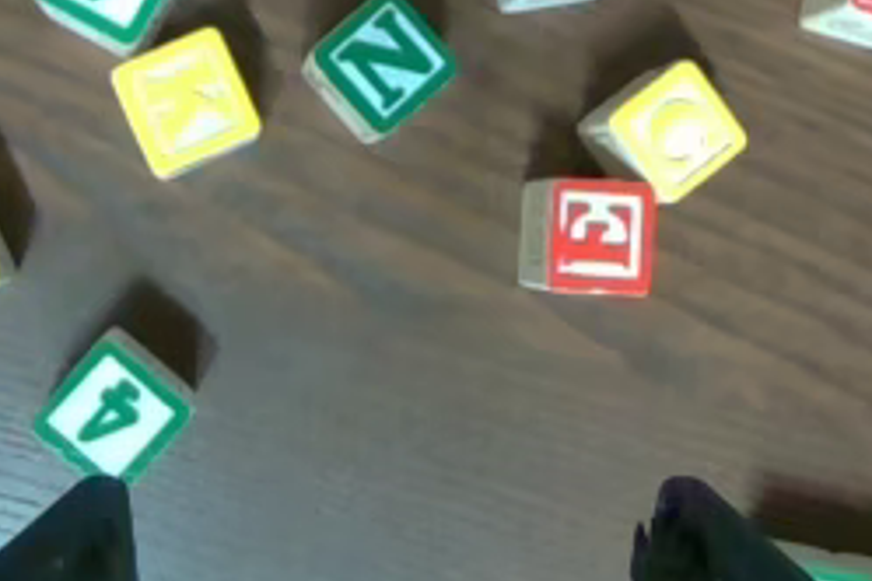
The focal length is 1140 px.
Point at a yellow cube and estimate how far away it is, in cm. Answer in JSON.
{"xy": [187, 106], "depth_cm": 29.2}
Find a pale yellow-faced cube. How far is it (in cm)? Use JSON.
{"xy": [663, 134], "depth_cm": 30.9}
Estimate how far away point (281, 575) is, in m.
0.316
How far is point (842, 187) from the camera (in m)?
0.348
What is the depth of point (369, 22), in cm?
30.0
